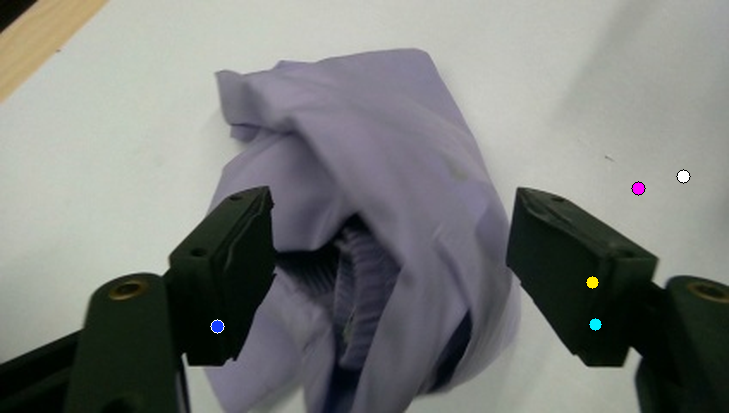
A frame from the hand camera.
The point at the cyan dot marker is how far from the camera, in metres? 0.072m.
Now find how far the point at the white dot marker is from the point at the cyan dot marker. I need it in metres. 0.194m.
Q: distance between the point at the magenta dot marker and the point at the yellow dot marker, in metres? 0.176m.
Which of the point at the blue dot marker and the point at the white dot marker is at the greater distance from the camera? The point at the white dot marker.
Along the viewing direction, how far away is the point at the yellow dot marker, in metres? 0.071m.
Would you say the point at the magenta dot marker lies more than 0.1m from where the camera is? Yes.
